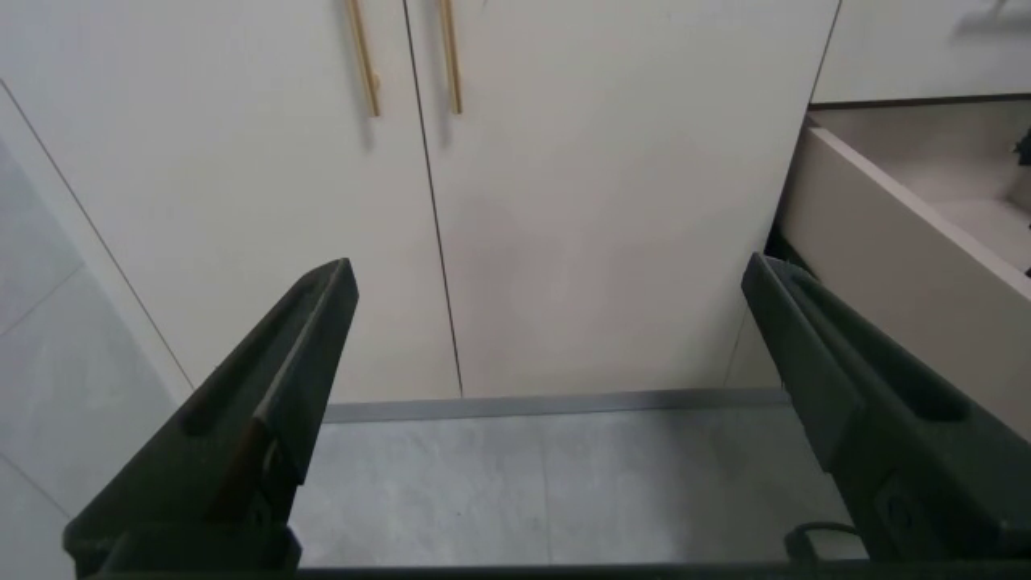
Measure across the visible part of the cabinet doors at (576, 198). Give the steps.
Real span: about 40.6 cm
Edge pixels: (435, 198), (777, 198)
Span in the image = 777 - 435 = 342 px
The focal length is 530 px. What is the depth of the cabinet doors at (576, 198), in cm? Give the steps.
Distance from the camera = focal length * real span / span in the image = 530 * 40.6 / 342 = 62.9 cm
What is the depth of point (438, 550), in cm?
76.1
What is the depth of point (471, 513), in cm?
80.1
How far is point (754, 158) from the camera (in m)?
0.593
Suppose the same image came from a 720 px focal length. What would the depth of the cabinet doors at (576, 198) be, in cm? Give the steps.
Distance from the camera = focal length * real span / span in the image = 720 * 40.6 / 342 = 85.5 cm
